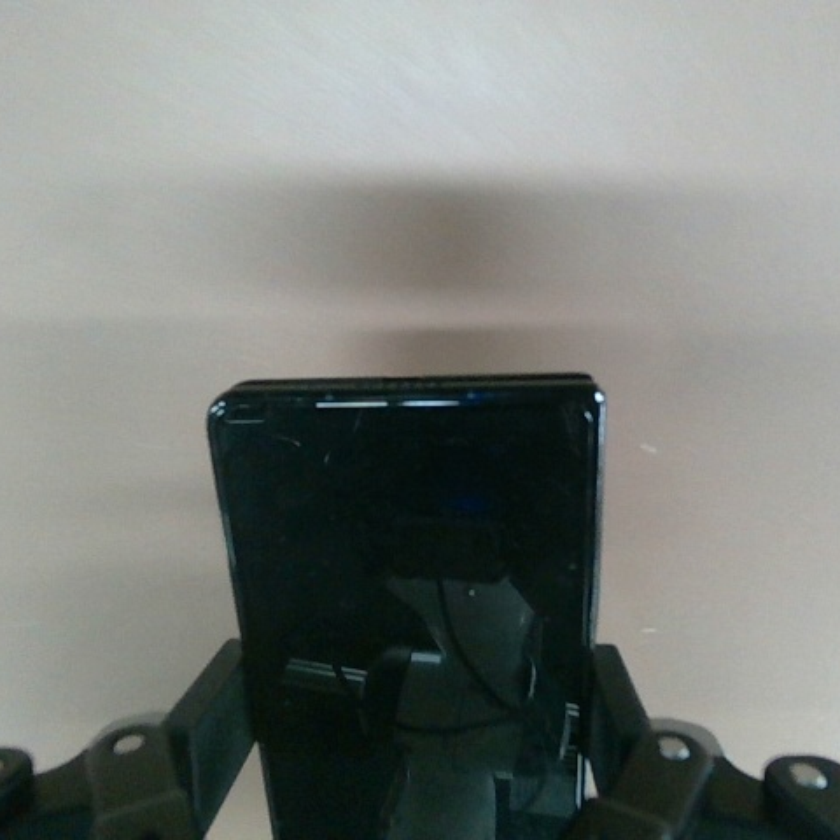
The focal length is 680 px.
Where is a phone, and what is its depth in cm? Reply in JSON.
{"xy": [410, 520], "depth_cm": 12.7}
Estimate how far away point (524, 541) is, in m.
0.128
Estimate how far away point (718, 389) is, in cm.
23.0
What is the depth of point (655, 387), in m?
0.229
